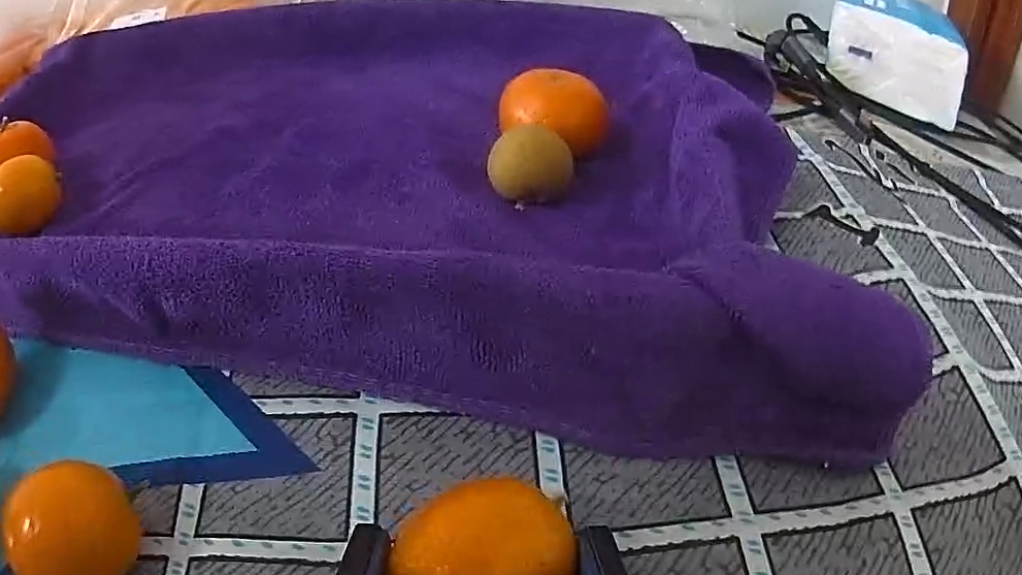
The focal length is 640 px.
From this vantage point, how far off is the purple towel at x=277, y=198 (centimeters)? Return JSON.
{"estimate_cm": 20.9}

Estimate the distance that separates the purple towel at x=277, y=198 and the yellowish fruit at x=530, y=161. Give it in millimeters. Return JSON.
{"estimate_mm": 89}

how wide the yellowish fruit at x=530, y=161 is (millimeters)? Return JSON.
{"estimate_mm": 28}

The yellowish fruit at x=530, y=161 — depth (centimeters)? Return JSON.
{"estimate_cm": 19.1}

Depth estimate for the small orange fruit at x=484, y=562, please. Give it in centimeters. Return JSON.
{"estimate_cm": 10.4}

